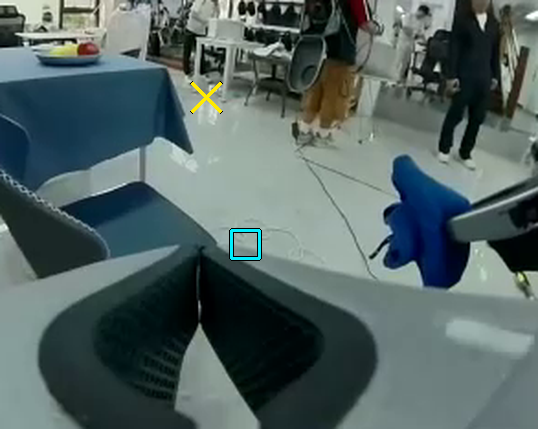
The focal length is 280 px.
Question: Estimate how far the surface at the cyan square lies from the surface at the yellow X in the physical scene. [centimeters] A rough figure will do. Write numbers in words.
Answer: two hundred forty centimetres

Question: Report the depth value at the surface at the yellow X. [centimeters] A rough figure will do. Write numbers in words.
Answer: three hundred nine centimetres

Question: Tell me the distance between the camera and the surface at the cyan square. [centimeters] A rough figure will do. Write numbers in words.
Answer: one hundred thirty-five centimetres

